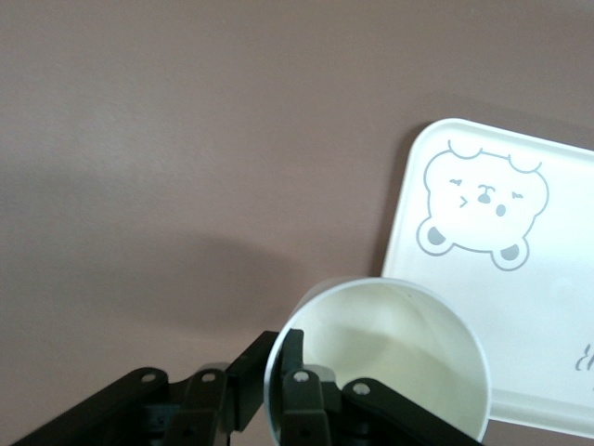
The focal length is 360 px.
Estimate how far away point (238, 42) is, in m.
0.268
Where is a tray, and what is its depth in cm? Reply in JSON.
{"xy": [494, 228], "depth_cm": 28.4}
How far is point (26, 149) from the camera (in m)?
0.265
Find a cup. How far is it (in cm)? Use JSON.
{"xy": [386, 330], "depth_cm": 19.6}
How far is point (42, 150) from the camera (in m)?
0.265
